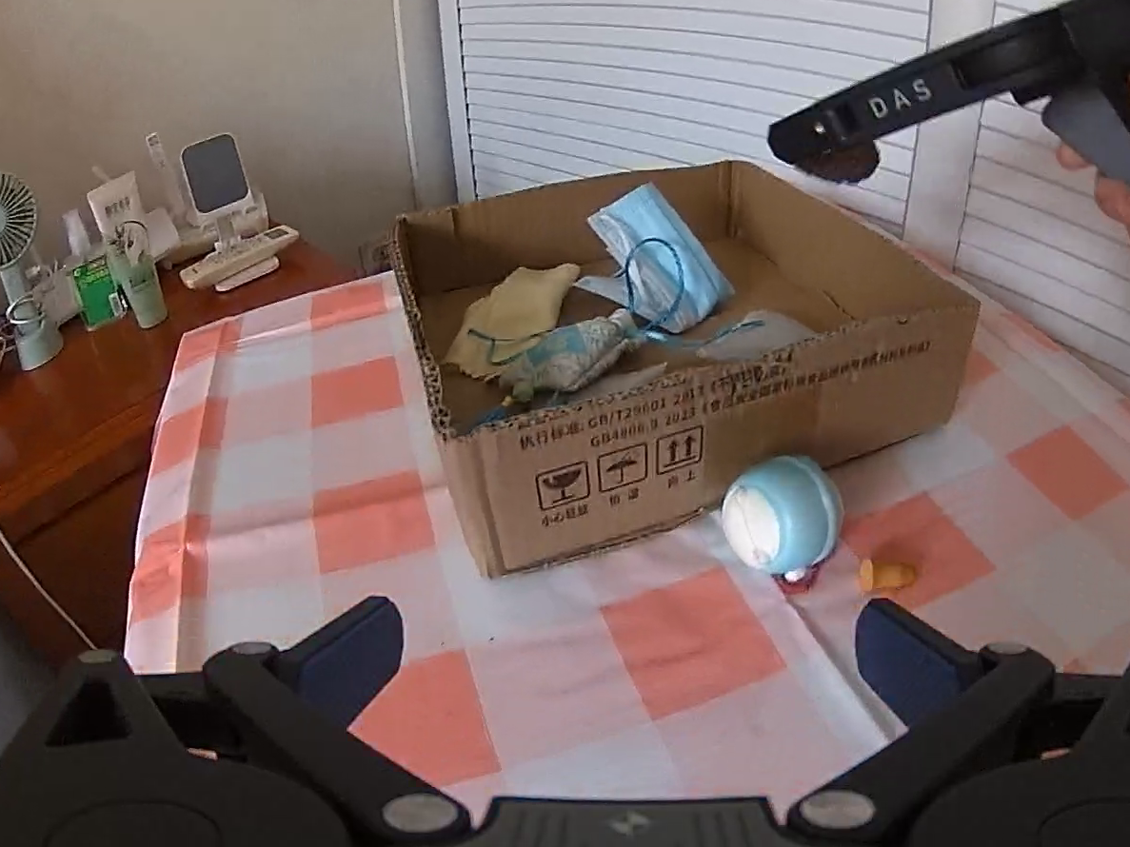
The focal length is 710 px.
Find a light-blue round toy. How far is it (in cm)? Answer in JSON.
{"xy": [781, 512], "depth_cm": 26.1}
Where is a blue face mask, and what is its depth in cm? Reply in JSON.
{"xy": [662, 260], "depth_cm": 39.8}
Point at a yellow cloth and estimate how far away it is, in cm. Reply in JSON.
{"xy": [514, 307], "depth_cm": 39.5}
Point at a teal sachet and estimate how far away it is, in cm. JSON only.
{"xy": [571, 360], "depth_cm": 32.7}
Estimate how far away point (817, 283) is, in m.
0.437
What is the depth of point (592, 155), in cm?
84.2
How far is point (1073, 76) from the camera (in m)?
0.149
